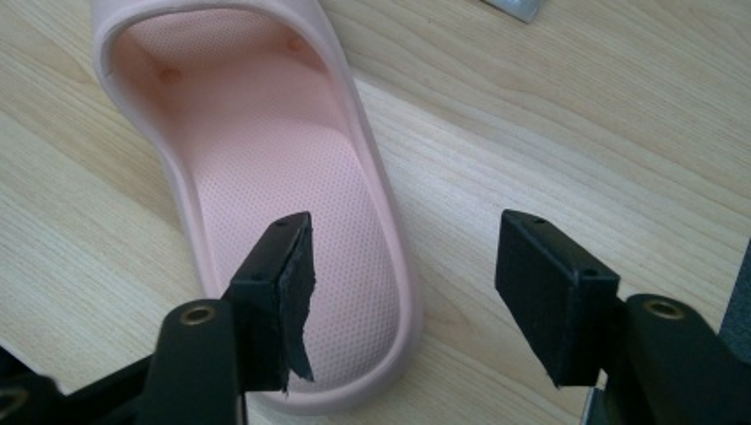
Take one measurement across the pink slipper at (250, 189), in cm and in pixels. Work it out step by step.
Physical size ~ 8.7 cm
Edge pixels: (183, 223), (368, 130)
Size in pixels = sqrt((368 - 183)**2 + (223 - 130)**2) = 207 px
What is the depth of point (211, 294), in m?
0.153
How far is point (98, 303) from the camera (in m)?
0.176
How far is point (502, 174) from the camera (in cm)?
19.9
